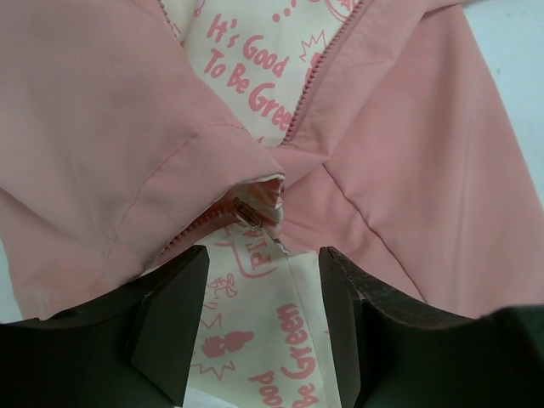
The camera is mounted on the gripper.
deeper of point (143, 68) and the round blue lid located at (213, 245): Can't see any round blue lid
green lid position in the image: Not in frame
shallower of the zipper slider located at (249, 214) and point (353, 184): The zipper slider located at (249, 214)
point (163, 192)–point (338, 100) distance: 4.6 inches
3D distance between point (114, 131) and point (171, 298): 3.1 inches
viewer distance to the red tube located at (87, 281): Not in the image
